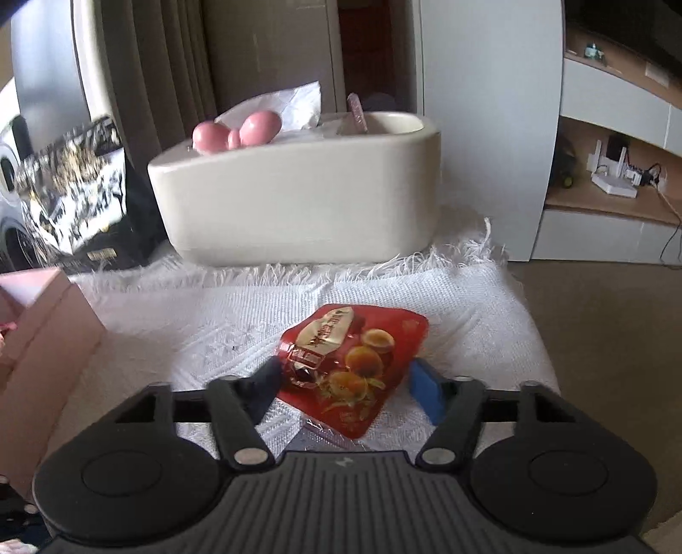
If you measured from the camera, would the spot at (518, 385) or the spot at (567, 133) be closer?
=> The spot at (518, 385)
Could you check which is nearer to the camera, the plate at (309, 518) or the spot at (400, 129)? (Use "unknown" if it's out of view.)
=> unknown
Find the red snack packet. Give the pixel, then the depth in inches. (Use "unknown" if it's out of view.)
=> (354, 367), 5.7 in
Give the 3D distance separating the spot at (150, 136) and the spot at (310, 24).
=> 17.6 in
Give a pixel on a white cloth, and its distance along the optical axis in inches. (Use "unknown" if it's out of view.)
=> (192, 324), 7.9 in
